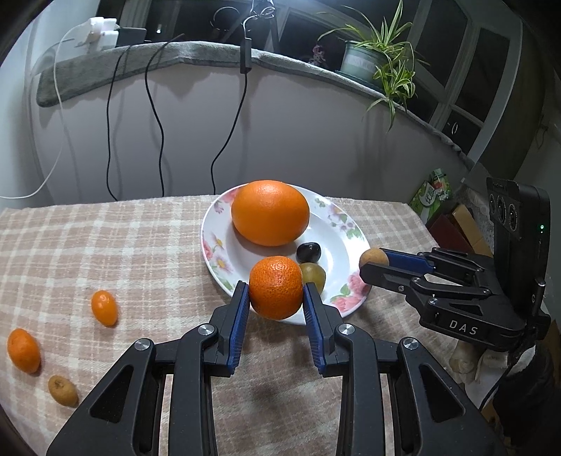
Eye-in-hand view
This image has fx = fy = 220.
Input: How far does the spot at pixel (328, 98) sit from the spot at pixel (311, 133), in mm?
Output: approximately 91mm
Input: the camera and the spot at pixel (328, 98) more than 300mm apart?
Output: yes
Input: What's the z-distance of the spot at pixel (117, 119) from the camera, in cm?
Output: approximately 27.1cm
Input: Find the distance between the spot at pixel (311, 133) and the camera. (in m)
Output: approximately 0.435m
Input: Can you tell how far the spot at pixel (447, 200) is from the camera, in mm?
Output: approximately 613mm
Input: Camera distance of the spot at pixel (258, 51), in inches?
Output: approximately 10.6in
